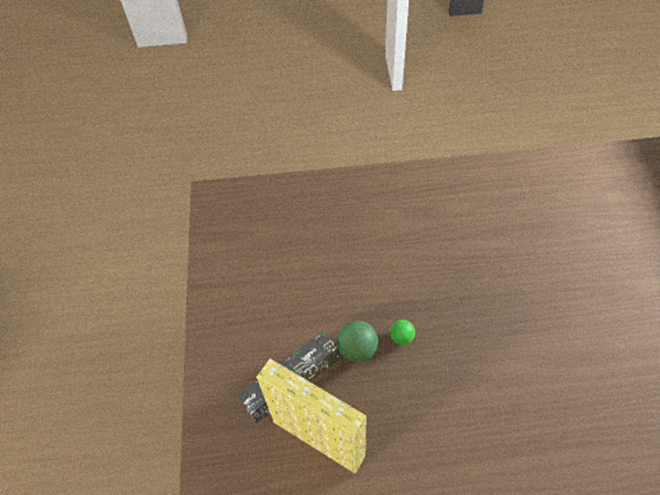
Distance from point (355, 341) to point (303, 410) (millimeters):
211mm
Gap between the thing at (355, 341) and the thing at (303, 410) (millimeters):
117mm
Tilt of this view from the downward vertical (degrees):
32 degrees
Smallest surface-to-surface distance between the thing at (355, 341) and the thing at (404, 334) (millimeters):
28mm
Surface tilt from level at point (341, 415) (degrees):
0 degrees
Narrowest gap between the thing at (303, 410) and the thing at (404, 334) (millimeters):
191mm
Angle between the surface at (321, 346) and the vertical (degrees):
90 degrees
